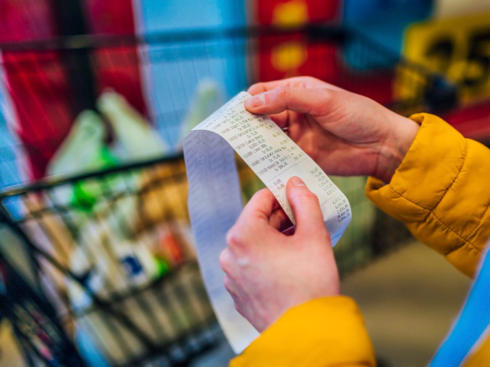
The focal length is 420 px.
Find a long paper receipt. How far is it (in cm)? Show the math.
Location: (226, 193)
Endpoints: (232, 348), (248, 93)
Size in pixels = √((248 - 232)² + (348 - 93)²) = 256 px
Physical size ≈ 25.0 cm
Distance = focal length × physical size / size in pixels = 420 × 25.0 / 256 = 41.0 cm
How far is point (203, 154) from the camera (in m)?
0.42
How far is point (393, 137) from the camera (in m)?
0.46
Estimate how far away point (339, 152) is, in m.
0.48
